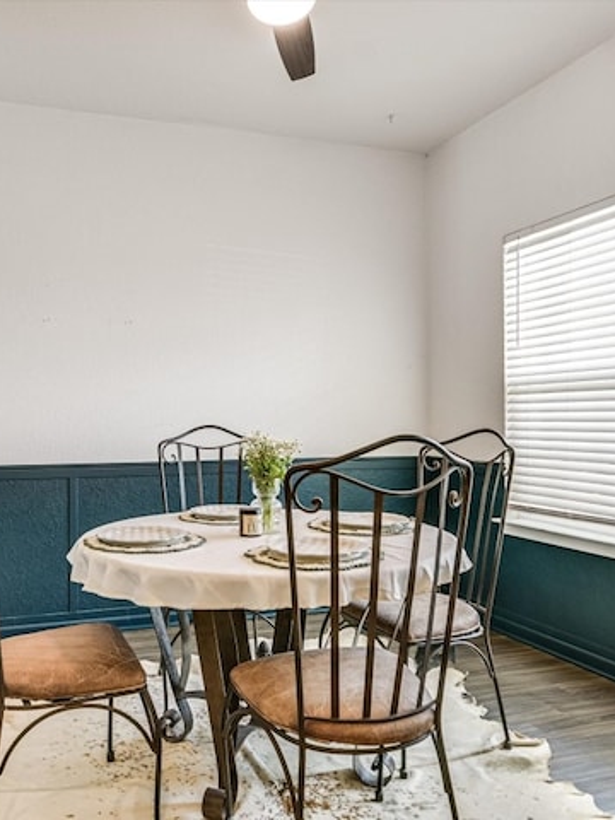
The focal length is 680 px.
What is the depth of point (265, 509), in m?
2.18
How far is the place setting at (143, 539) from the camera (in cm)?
200.3
